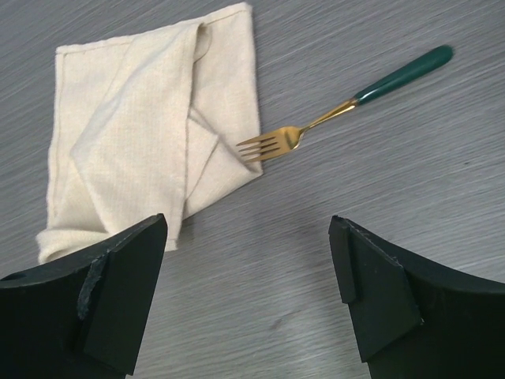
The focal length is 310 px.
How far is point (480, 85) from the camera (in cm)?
24.1
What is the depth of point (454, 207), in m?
0.234
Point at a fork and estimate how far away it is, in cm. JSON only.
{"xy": [271, 145], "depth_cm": 27.9}
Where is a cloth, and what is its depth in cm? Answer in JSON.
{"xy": [155, 106], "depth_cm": 29.3}
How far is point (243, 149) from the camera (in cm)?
28.2
